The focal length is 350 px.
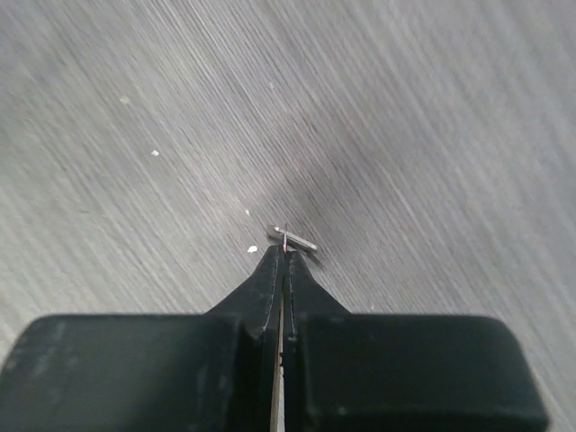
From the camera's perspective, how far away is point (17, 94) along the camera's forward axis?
0.202m

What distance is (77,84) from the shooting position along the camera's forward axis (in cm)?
20.1

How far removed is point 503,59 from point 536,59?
0.061 feet

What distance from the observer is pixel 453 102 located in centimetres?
20.1

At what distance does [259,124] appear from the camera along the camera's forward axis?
0.667 ft

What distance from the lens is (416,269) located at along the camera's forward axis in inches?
8.41

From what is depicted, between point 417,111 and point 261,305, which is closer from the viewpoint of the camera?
point 261,305

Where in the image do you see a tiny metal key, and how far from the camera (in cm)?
(296,239), 21.2 cm

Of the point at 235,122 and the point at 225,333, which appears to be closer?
the point at 225,333

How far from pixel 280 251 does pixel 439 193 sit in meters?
0.117

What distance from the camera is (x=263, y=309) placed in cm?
8.3

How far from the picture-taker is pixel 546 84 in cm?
19.9

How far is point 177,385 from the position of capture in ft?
0.099

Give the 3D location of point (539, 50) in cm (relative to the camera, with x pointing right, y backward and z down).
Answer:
(14.1, -19.7, -9.3)

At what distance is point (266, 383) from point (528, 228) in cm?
21.1

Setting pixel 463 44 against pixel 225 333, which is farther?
pixel 463 44

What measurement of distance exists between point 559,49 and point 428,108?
0.258 feet

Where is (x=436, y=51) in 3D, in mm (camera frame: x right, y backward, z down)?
(83, -198, -93)
